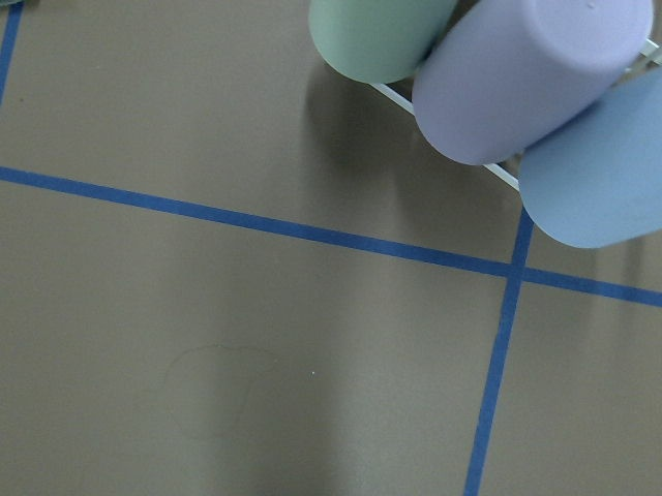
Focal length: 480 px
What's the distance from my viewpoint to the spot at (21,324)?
35.4 centimetres

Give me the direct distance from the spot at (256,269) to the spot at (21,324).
18.2 centimetres

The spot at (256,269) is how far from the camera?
34.3 centimetres

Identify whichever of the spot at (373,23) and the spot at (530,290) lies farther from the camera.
the spot at (530,290)

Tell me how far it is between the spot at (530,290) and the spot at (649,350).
8.9 centimetres

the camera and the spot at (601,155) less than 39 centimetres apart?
yes

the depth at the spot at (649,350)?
32.3 centimetres

